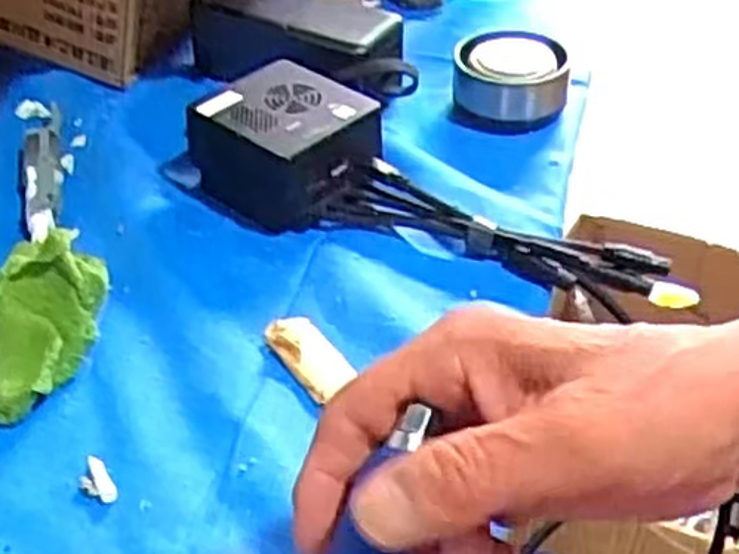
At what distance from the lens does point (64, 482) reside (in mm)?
390

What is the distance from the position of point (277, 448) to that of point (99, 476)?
0.230 feet

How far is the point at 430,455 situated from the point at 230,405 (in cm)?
17.6

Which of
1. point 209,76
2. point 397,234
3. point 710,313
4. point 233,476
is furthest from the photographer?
point 710,313

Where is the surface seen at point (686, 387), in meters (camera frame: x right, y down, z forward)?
(0.083, 0.029, 0.263)

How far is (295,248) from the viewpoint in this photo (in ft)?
1.646

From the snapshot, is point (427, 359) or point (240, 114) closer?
point (427, 359)

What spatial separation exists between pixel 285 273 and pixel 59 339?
116mm

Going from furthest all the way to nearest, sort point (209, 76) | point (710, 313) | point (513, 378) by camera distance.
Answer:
point (710, 313) > point (209, 76) > point (513, 378)

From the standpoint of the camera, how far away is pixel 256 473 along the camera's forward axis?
391 millimetres

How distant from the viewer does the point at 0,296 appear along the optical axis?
1.420 ft

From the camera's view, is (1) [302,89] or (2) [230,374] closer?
(2) [230,374]

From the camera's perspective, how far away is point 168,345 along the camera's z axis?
0.448 m

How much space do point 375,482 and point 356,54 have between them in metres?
0.355

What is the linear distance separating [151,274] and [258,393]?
0.098 meters

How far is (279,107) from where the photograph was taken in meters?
0.515

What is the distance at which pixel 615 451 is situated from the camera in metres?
0.253

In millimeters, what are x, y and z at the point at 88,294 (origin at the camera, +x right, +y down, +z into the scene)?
(-123, 7, 434)

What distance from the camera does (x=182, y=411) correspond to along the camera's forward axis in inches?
16.43

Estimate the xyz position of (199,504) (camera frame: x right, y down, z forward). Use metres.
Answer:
(-0.065, 0.087, 0.382)

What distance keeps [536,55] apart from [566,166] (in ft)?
0.268

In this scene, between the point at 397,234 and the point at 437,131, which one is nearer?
the point at 397,234

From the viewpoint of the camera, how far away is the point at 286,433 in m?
0.406
